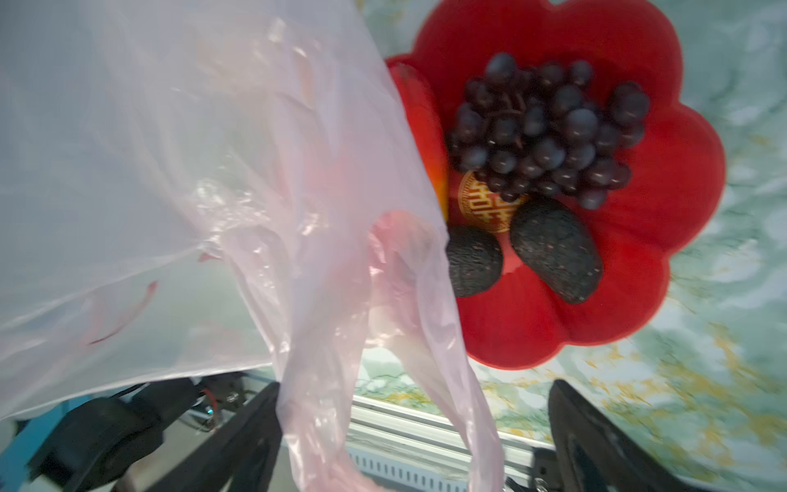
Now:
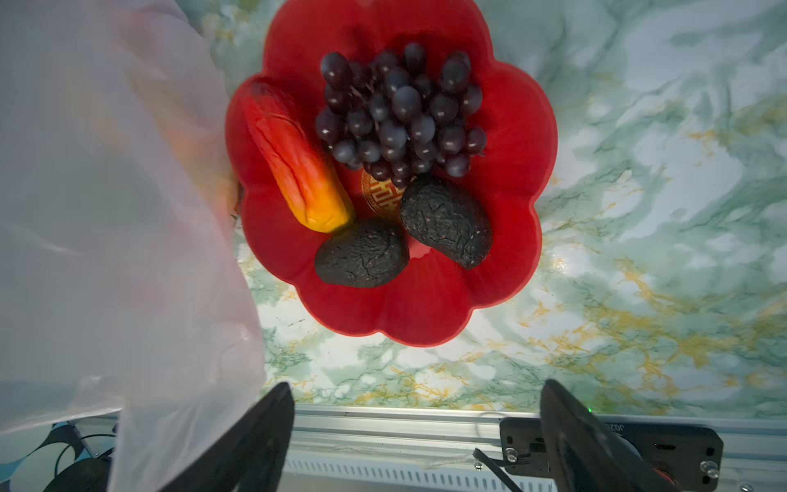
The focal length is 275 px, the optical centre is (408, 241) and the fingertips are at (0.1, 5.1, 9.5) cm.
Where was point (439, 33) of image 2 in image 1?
[613, 59]
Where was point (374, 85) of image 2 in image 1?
[523, 95]
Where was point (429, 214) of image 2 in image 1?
[552, 241]
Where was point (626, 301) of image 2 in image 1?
[707, 366]
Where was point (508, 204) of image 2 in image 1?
[630, 249]
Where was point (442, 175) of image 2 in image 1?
[566, 203]
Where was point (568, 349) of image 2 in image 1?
[629, 398]
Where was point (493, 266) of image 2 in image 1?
[596, 307]
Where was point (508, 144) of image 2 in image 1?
[653, 189]
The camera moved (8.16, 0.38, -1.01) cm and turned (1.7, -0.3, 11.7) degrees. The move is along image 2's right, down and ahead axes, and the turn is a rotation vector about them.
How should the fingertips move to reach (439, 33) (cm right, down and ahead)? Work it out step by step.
In image 1: (613, 59)
Lens distortion: small
Without the rotation = (613, 59) rotated by (-1.7, 0.3, -11.7) degrees = (571, 33)
Parallax in x = 571 - 439 = 132 px
Pixels from centre = 571 - 408 = 163 px
Depth = (focal length * move right - pixels from centre * move ahead) / parallax = (275 * 8.16 - 163 * (-1.01)) / 132 = (2244 - (-164.63)) / 132 = 2408.63 / 132 = 18.2 cm
Right of the camera: about 2.0 cm
Down from the camera: about -12.8 cm
Offset = (right, down, depth) - fingertips = (2.0, -12.8, 18.2) - (0.1, 5.1, 9.5) = (1.9, -17.9, 8.7) cm
Between the fingers? no
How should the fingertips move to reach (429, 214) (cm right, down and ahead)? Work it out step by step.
In image 1: (552, 241)
Lens distortion: small
Without the rotation = (552, 241) rotated by (-1.7, 0.3, -11.7) degrees = (551, 220)
Parallax in x = 551 - 429 = 122 px
Pixels from centre = 551 - 408 = 143 px
Depth = (focal length * move right - pixels from centre * move ahead) / parallax = (275 * 8.16 - 143 * (-1.01)) / 122 = (2244 - (-144.43)) / 122 = 2388.43 / 122 = 19.6 cm
Right of the camera = (x - centre x) * depth / focal length = (429 - 408) * 19.6 / 275 = 1.5 cm
Down from the camera = (y - centre y) * depth / focal length = (214 - 241) * 19.6 / 275 = -1.9 cm
Offset = (right, down, depth) - fingertips = (1.5, -1.9, 19.6) - (0.1, 5.1, 9.5) = (1.4, -7.0, 10.1) cm
Between the fingers? no
